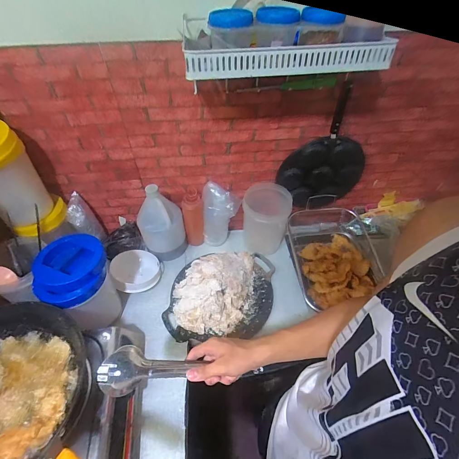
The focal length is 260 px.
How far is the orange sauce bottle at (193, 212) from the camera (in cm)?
93.1
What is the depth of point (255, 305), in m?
0.794
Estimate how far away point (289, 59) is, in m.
0.494
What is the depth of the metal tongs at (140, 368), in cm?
46.7
